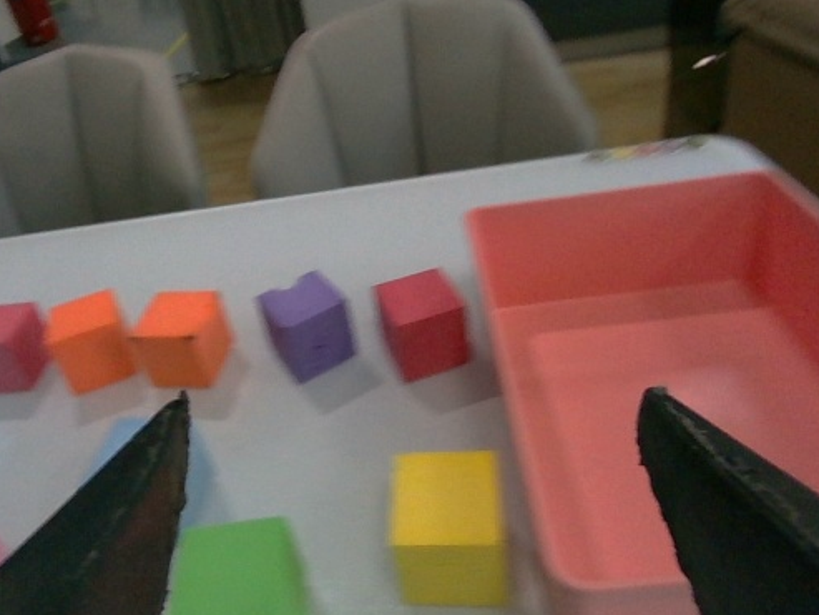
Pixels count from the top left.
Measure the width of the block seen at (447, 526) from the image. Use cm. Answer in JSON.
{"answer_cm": 6.0}

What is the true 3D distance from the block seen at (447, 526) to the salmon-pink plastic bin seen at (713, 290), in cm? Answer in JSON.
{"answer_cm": 35.4}

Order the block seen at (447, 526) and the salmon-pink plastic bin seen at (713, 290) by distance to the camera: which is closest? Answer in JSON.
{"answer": "block"}

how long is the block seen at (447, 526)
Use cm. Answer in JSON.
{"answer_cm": 8.5}

